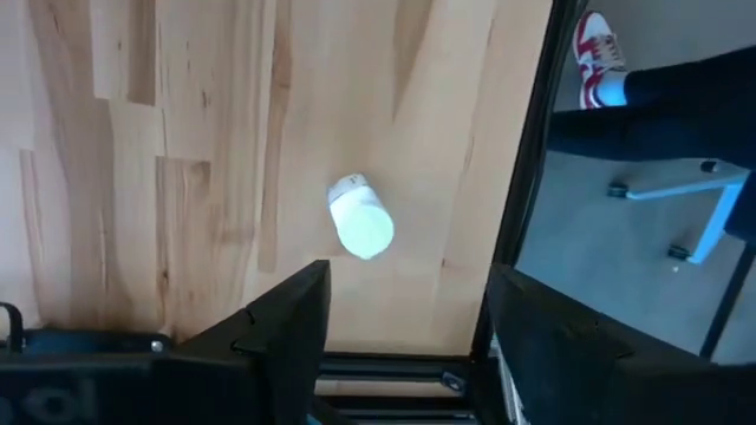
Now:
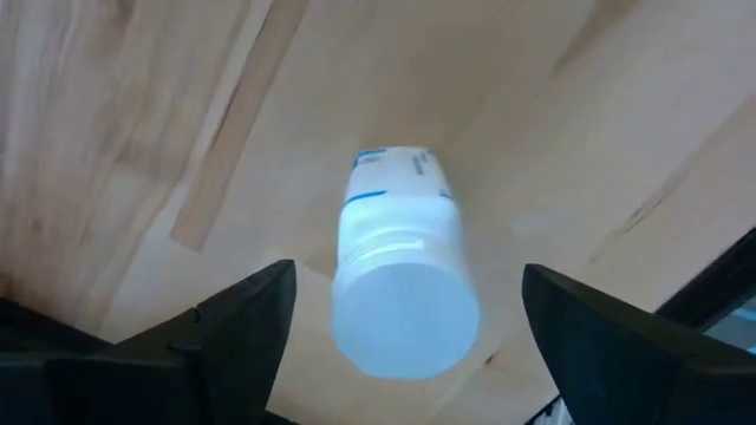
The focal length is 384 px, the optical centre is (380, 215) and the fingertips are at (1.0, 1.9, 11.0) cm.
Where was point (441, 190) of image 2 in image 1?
[364, 183]
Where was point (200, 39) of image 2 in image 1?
[241, 173]
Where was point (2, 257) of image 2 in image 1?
[177, 320]
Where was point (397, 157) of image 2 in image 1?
[344, 181]
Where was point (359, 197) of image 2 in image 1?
[335, 200]
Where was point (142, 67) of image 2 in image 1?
[220, 196]
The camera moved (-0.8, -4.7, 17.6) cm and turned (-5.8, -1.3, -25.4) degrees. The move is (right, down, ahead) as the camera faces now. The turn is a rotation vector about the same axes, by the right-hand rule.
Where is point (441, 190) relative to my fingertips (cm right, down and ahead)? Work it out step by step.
Same point in image 1: (364, 183)
Lens distortion: small
With the camera's turn undone = (364, 183) rotated by (5.8, 1.3, 25.4) degrees = (396, 143)
Shift in y = 143 - 190 = -47 px
Pixels from centre = 143 - 215 = -72 px
Depth = (focal length · move down - pixels from centre · move ahead) / shift = (384 · (-4.7) - (-72) · 17.6) / (-47) = (-1804.8 - (-1267.2)) / (-47) = -537.6 / (-47) = 11.4 cm
Right of the camera = (x - centre x) · depth / focal length = (441 - 380) · 11.4 / 384 = 1.8 cm
Down from the camera = (y - centre y) · depth / focal length = (190 - 215) · 11.4 / 384 = -0.7 cm
Offset = (right, down, depth) - fingertips = (1.8, -0.7, 11.4) - (1.0, 1.9, 11.0) = (0.8, -2.6, 0.4) cm
Is that point where the fingertips would close? no
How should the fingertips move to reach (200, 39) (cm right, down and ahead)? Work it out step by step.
Same point in image 1: (241, 173)
Lens distortion: small
With the camera's turn undone = (241, 173) rotated by (5.8, 1.3, 25.4) degrees = (288, 80)
Shift in x = 288 - 200 = 88 px
Pixels from centre = 288 - 380 = -92 px
Depth = (focal length · move right - pixels from centre · move ahead) / shift = (384 · (-0.8) - (-92) · 17.6) / 88 = (-307.2 - (-1619.2)) / 88 = 1312 / 88 = 14.9 cm
Right of the camera = (x - centre x) · depth / focal length = (200 - 380) · 14.9 / 384 = -7.0 cm
Down from the camera = (y - centre y) · depth / focal length = (39 - 215) · 14.9 / 384 = -6.8 cm
Offset = (right, down, depth) - fingertips = (-7.0, -6.8, 14.9) - (1.0, 1.9, 11.0) = (-8.0, -8.7, 3.9) cm
Is that point where the fingertips would close? no
